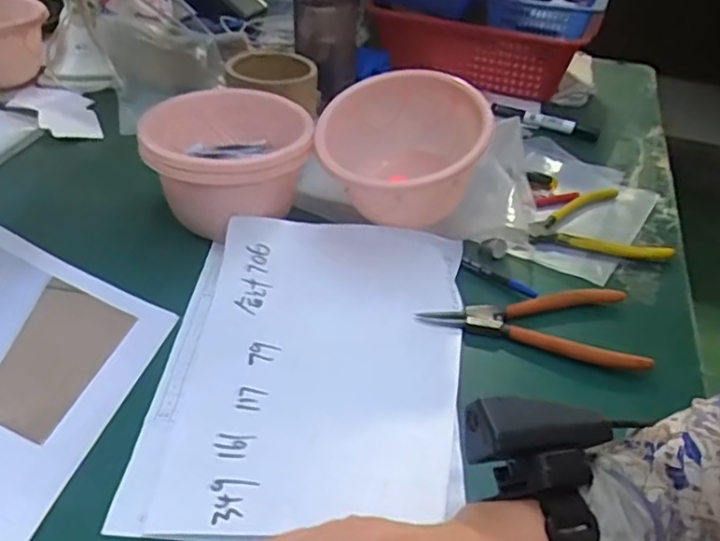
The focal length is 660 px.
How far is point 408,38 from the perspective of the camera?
3.116ft

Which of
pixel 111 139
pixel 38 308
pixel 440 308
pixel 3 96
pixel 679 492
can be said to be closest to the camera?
pixel 679 492

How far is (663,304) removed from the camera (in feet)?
1.885

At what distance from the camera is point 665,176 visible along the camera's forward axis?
0.774 metres

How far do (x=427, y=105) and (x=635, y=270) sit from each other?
0.249m

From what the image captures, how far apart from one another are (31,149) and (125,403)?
0.416m

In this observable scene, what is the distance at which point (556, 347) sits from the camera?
509mm

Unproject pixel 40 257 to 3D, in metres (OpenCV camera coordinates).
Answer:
(-0.245, -0.010, 0.503)

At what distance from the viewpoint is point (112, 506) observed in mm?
385

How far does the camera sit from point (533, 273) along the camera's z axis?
0.595 m

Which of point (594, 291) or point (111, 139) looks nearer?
point (594, 291)

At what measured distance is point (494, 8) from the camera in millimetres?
870

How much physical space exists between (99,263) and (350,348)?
282mm

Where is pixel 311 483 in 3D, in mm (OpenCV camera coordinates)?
(-29, 131, 401)

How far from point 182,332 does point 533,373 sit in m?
0.273

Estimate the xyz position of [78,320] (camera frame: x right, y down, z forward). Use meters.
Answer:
(-0.207, 0.037, 0.483)

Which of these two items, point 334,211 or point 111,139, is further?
point 111,139

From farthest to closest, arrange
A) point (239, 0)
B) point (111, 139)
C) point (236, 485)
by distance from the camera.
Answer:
point (239, 0) → point (111, 139) → point (236, 485)

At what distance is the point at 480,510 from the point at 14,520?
25.4 centimetres

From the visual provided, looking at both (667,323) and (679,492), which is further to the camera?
(667,323)

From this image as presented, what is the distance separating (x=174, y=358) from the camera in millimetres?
487

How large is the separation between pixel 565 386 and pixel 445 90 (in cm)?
28.6

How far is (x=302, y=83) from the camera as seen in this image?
2.318ft
